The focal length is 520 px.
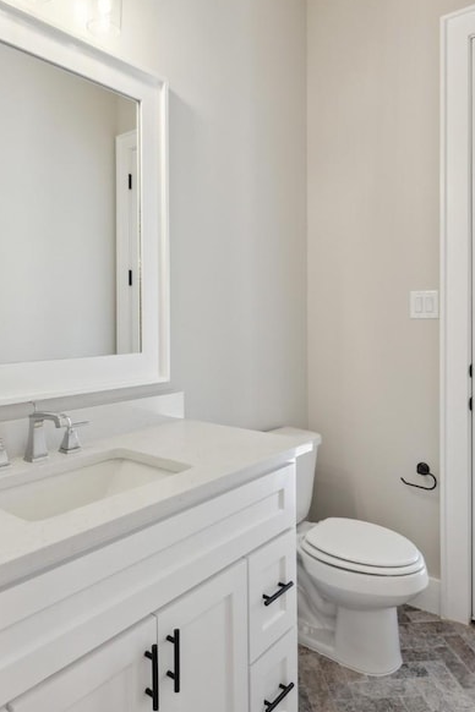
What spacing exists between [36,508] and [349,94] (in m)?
2.08

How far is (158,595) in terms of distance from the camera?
100cm

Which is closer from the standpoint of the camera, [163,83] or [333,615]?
[163,83]

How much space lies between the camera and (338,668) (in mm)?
1863

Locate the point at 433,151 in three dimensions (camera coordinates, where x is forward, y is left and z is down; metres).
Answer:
(2.05, -0.78, -0.83)

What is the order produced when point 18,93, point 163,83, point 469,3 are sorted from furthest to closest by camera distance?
1. point 469,3
2. point 163,83
3. point 18,93

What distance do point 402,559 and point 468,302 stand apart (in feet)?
3.17

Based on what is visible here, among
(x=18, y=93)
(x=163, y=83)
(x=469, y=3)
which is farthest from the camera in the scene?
(x=469, y=3)

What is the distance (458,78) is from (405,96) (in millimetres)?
218

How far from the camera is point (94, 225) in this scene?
147 cm

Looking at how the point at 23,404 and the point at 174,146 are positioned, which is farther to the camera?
the point at 174,146

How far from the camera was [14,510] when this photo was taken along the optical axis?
1.18 meters

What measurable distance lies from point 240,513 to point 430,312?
130 cm

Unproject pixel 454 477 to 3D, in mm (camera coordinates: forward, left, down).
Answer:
(2084, -843, 465)

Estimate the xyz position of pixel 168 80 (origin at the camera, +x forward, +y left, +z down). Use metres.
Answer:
(1.65, 0.23, -0.91)

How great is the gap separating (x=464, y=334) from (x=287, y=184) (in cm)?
98

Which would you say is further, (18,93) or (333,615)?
(333,615)

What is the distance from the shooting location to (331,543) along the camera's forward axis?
6.08 ft

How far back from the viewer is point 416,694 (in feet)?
5.69

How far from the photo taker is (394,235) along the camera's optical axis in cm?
219

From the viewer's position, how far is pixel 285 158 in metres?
2.26

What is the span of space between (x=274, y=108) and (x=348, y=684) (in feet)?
7.11

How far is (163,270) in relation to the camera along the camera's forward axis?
1665mm
